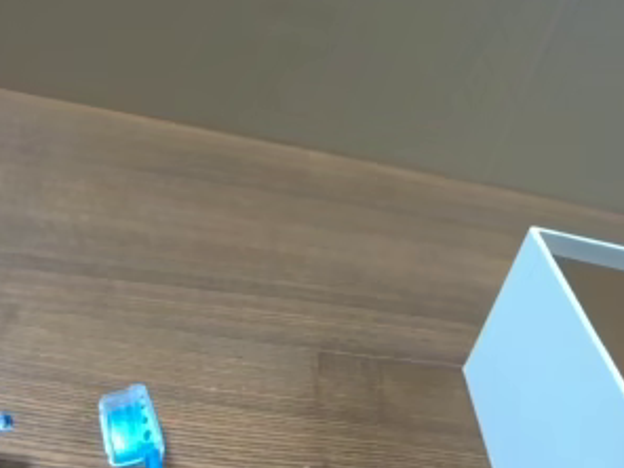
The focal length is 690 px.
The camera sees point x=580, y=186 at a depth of 0.671 meters.
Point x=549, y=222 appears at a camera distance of 0.624 meters.
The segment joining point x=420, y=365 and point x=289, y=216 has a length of 0.166 meters.
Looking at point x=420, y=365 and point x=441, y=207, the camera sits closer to point x=420, y=365.
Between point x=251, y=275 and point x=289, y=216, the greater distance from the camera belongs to point x=289, y=216.
